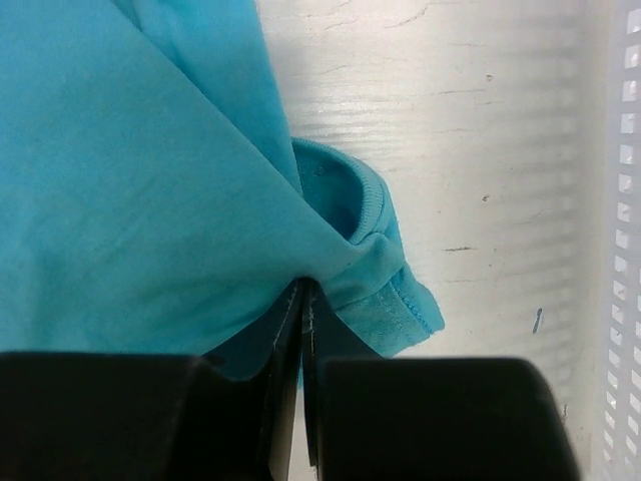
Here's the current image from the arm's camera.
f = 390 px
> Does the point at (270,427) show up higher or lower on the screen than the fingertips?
Lower
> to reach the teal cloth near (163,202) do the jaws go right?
No
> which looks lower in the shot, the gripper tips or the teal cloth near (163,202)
The gripper tips
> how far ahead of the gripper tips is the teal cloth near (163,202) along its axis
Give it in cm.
Roughly 0.8 cm
